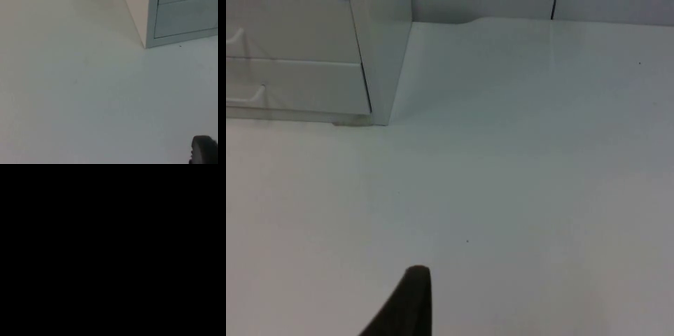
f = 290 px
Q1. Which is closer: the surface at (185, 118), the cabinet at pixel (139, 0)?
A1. The surface at (185, 118).

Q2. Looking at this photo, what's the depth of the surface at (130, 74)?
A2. 51.5 cm.

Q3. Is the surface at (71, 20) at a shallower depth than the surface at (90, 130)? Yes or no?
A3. No.

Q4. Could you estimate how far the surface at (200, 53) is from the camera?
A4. 53.9 cm.

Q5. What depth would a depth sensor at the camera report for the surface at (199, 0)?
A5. 48.7 cm.

